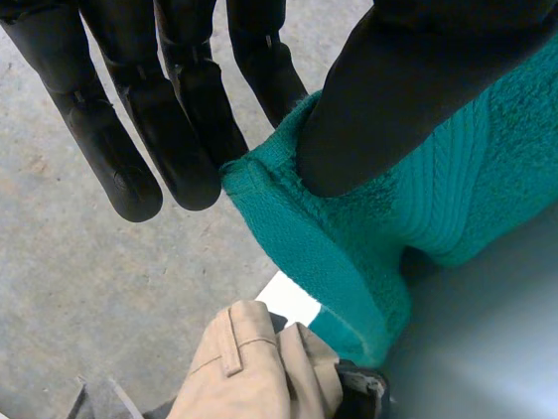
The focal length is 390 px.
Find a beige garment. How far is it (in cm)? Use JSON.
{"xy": [261, 389], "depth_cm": 24.2}
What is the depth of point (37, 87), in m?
0.608
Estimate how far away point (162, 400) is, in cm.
64.6
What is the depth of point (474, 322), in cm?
26.9
